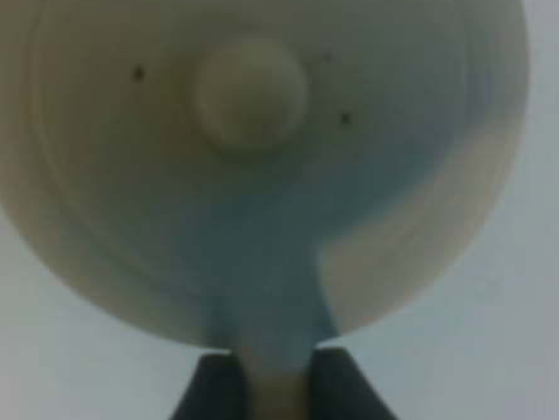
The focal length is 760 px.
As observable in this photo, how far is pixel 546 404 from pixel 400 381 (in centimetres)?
6.3

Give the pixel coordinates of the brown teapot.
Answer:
(248, 96)

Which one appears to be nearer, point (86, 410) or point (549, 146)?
point (549, 146)

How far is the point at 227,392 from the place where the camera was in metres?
0.101

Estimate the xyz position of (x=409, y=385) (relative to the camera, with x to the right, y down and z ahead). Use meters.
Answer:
(0.060, 0.081, 0.360)

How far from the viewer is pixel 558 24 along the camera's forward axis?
0.987ft

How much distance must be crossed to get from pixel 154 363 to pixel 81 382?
48mm

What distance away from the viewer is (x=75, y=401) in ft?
1.391

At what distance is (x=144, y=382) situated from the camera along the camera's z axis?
408mm

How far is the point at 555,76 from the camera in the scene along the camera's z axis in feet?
0.997

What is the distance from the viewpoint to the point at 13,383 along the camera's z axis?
1.410ft

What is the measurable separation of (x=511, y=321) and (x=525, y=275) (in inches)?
0.90

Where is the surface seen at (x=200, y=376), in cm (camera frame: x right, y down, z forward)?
(-1.1, 2.3, 10.6)

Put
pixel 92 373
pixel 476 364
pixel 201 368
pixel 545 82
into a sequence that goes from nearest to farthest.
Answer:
pixel 201 368 < pixel 545 82 < pixel 476 364 < pixel 92 373

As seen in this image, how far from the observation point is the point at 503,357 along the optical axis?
34.6 cm

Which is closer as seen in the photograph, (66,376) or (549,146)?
(549,146)

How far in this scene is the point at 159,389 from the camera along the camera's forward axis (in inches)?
16.06

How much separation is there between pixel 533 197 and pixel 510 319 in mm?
56
